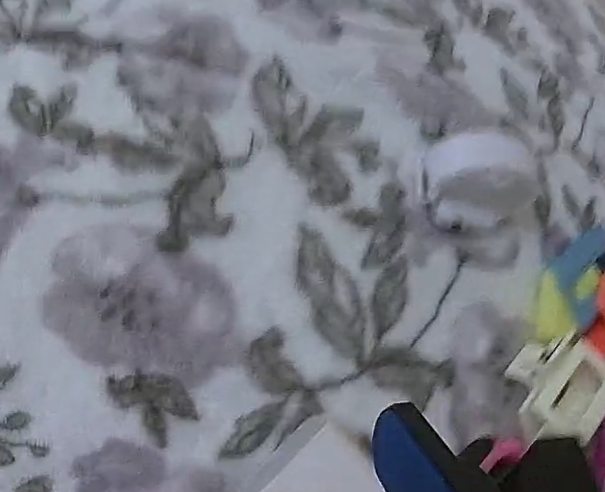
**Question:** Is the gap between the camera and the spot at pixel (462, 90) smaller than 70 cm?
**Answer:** yes

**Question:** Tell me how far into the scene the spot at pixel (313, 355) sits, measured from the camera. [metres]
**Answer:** around 0.212 m

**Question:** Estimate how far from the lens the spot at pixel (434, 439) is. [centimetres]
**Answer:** around 10.4 cm

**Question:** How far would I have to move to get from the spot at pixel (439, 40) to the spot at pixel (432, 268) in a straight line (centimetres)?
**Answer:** around 15.0 cm

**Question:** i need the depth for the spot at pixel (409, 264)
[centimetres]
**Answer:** around 24.2 cm

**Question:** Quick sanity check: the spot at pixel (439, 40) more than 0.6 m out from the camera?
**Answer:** no

